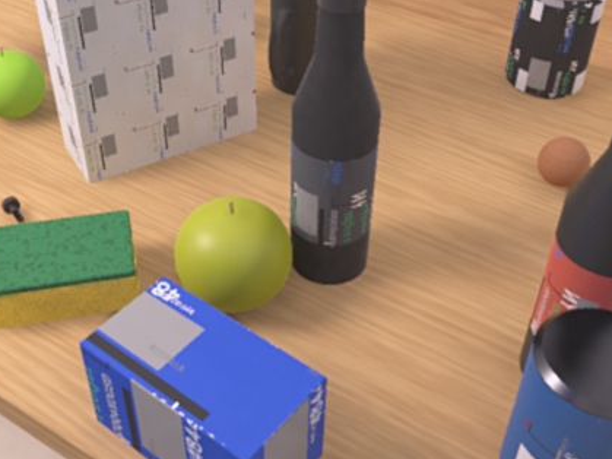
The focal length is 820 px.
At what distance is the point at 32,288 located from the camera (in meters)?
0.56

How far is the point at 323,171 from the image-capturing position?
0.55 metres

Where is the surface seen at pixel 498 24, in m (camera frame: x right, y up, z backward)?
(0.240, 0.256, -1.024)

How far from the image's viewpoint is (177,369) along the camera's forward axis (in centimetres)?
46.0

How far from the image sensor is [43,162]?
721mm

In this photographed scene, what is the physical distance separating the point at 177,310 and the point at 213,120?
0.28 m

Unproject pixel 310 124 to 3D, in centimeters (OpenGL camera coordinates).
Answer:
(0.3, 6.7, -52.9)

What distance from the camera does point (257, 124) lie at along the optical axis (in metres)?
0.77

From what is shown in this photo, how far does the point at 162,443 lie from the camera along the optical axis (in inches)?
18.66

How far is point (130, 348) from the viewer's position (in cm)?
47.0

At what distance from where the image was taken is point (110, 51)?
634 millimetres

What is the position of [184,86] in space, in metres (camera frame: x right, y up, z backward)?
(-0.103, 0.121, -0.692)

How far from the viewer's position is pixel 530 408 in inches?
17.48
